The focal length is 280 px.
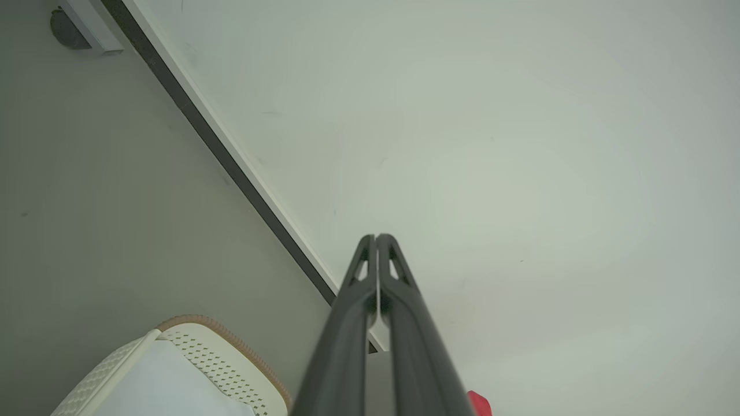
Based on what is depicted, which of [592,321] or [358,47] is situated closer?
[358,47]

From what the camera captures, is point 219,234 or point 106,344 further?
point 219,234

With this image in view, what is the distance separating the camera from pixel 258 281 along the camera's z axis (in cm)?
69.8

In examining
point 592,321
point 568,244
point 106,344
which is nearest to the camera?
point 106,344

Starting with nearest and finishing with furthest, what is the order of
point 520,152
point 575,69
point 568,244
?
point 575,69, point 520,152, point 568,244

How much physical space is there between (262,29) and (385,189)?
0.418 m

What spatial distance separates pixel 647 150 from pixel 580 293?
418 millimetres

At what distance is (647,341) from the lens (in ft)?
2.770

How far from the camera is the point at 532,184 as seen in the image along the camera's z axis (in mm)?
644

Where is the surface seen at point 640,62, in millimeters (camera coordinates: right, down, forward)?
(501, -297, 492)

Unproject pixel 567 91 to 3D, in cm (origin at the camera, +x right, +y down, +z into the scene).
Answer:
(38.4, -25.5, 53.6)

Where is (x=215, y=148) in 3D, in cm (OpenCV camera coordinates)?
(-38.2, -17.9, 68.0)

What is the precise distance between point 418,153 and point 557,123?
0.949 feet

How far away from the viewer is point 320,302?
2.931 feet

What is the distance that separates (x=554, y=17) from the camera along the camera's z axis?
0.478 m

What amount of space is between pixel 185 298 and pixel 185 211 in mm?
181

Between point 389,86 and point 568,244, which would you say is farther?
point 568,244

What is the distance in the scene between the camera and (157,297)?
47.7cm

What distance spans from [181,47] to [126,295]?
506 millimetres

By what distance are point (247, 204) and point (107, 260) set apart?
0.348 meters

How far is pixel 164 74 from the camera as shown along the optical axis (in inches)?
23.44

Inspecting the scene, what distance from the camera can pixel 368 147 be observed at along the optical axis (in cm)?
64.1

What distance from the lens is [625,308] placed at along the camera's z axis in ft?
2.597
